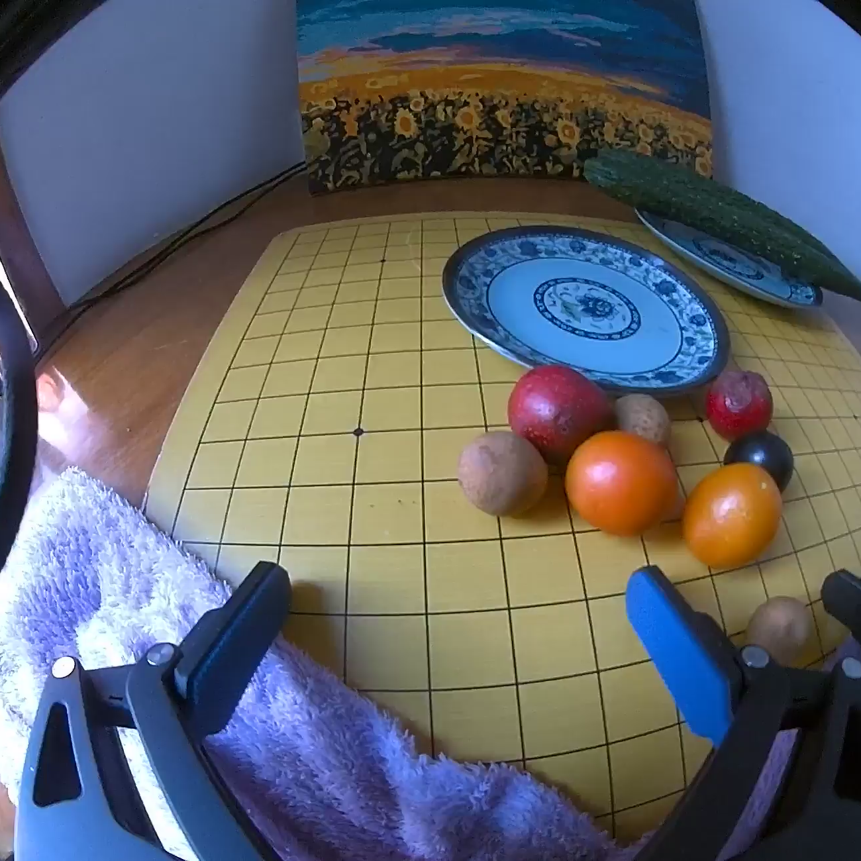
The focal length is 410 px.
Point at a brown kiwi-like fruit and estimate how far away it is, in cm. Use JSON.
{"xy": [502, 472], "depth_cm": 11.1}
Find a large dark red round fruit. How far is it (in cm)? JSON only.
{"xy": [557, 411], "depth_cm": 11.8}
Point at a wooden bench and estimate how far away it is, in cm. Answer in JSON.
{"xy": [136, 345], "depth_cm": 19.7}
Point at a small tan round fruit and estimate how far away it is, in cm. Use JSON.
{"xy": [644, 419], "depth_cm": 12.4}
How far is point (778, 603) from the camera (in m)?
0.088
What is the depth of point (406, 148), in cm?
31.8
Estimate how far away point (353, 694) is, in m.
0.089
